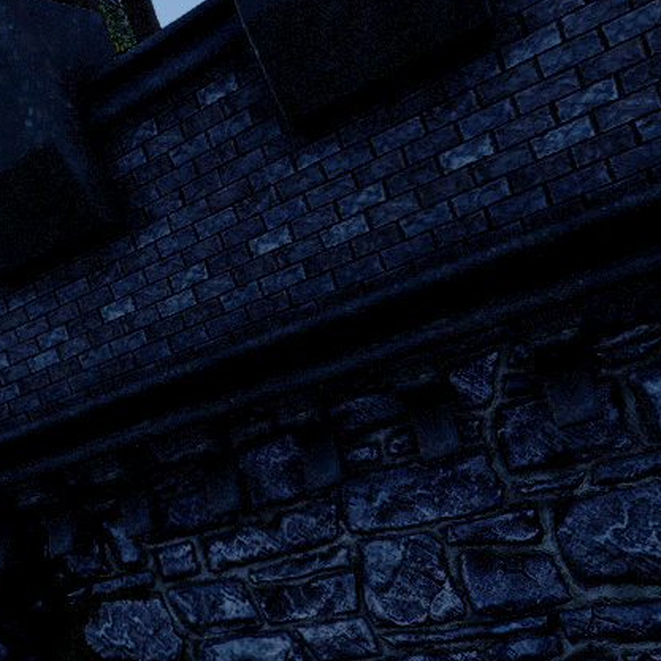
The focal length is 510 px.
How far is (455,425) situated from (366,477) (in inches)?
36.2

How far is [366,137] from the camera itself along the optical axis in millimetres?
3595

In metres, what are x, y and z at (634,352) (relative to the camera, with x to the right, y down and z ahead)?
(2.16, 0.17, 3.59)

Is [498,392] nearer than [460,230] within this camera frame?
No

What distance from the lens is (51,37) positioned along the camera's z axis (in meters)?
4.19

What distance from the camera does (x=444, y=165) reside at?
11.3 ft

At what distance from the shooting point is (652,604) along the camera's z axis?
11.9ft

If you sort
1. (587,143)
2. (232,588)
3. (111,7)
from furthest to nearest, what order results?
(111,7)
(232,588)
(587,143)

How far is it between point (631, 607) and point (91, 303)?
493 cm

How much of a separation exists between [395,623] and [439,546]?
84cm

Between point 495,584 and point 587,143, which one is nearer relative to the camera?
point 587,143

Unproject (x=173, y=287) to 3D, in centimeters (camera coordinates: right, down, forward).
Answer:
(-127, -33, 413)

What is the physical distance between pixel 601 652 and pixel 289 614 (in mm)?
2580

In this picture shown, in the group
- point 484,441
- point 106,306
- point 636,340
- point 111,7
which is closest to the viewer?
point 636,340

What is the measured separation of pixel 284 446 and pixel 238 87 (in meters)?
2.89

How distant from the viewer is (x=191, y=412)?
423 centimetres

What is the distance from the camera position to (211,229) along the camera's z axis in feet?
13.1

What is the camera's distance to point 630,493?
11.9 ft

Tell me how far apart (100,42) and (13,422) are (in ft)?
11.9

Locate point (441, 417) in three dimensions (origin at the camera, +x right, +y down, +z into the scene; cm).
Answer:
(86, 68, 389)

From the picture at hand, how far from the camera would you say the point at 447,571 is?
4.07 m

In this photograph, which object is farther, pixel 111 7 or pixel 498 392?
pixel 111 7

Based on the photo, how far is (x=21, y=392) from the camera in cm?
468
